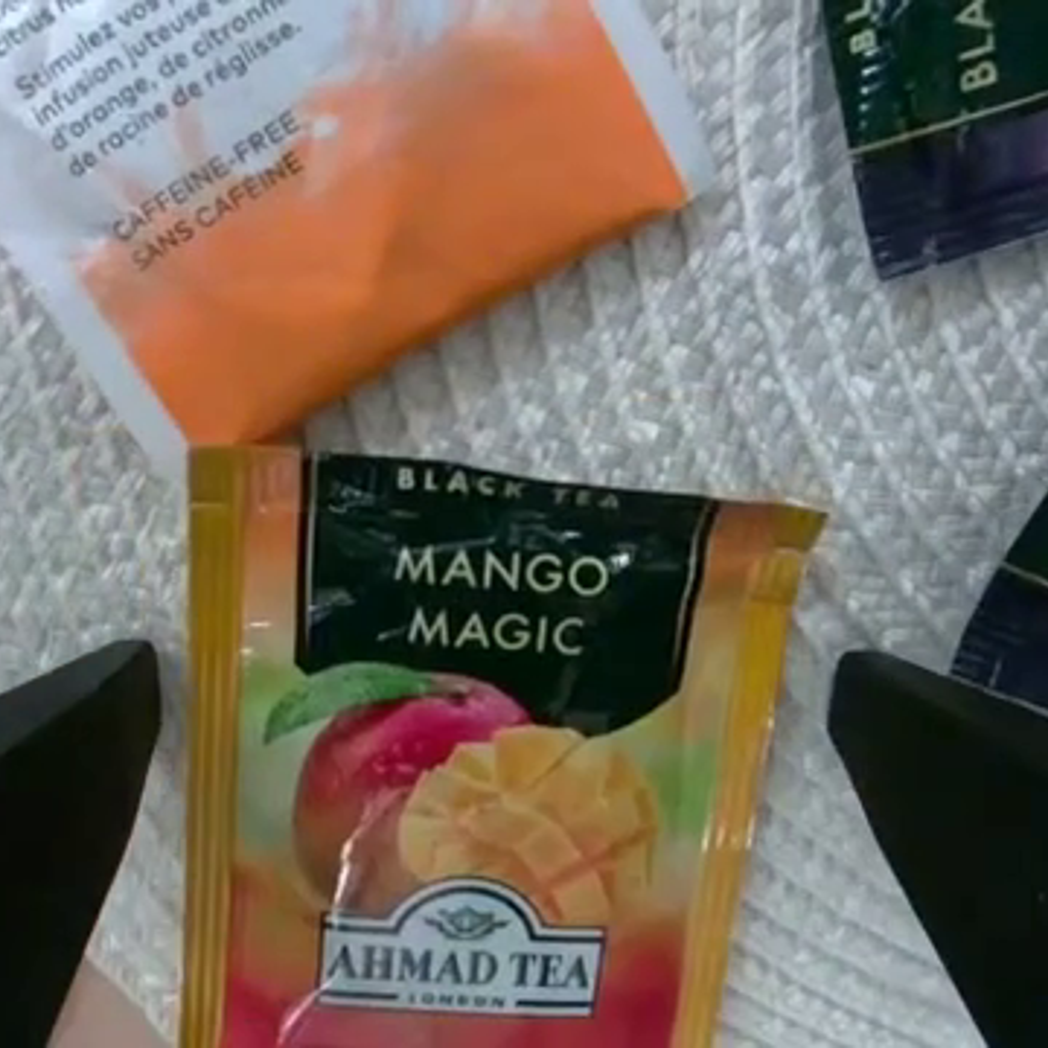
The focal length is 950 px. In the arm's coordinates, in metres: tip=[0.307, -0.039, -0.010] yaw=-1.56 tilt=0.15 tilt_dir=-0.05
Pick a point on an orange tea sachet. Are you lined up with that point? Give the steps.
Orange tea sachet: at (493, 641)
Going straight down, the gripper lands at: (519, 697)
Offset right in the picture: about -0.004 m
Offset up in the picture: about 0.010 m
Picture right, in the arm's axes = (cos(yaw), sin(yaw)) = (cos(-1.56), sin(-1.56)) = (0.011, -1.000)
Picture up, in the arm's axes = (-sin(yaw), cos(yaw)) = (1.000, 0.011)
Move = offset right * picture right + offset up * picture up = -0.004 * (0.011, -1.000) + 0.010 * (1.000, 0.011) = (0.010, 0.004) m
New position = tip + move = (0.307, -0.039) + (0.010, 0.004) = (0.317, -0.035) m
Length of the move = sqrt(0.010^2 + 0.004^2) = 0.011 m
Lined up (within 0.02 m)? 0.011 < 0.02, so yes
